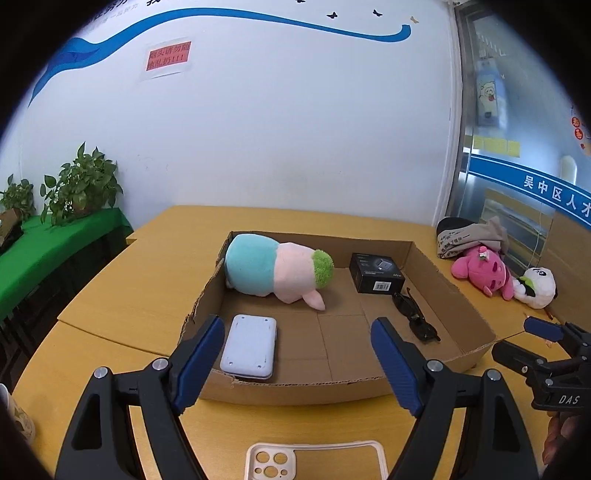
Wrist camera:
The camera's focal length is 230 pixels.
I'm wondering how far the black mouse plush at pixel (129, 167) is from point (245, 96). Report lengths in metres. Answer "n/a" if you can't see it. n/a
How far does the camera sit from the pink plush at pixel (484, 271), in metres? Answer "n/a" if you can't see it. 0.463 m
So how far away from us is the shallow cardboard box at pixel (296, 386) in this picture, in metres? Answer "n/a" if you can't see it. 0.179 m
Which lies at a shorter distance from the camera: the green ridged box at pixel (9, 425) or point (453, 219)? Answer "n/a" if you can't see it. n/a
